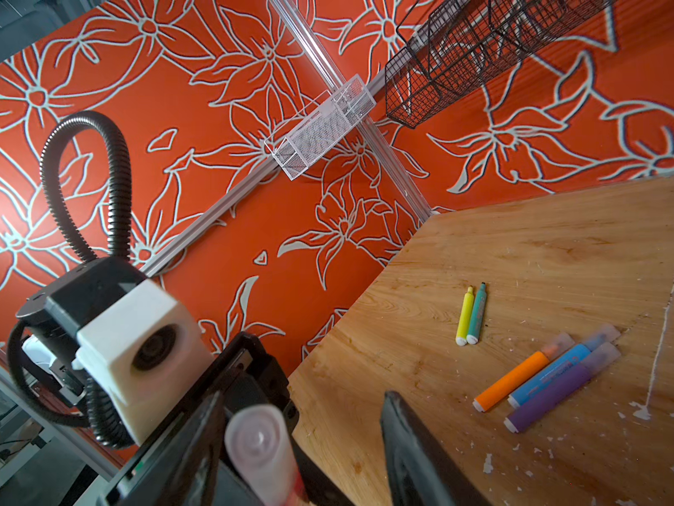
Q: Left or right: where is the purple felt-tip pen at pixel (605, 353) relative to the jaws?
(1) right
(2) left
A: 1
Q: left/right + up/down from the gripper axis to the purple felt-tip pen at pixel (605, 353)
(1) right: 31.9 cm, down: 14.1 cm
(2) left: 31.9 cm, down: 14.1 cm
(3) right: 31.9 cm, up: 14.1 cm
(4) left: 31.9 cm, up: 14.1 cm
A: 1
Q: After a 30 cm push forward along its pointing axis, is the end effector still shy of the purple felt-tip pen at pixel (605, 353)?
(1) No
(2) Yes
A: 1
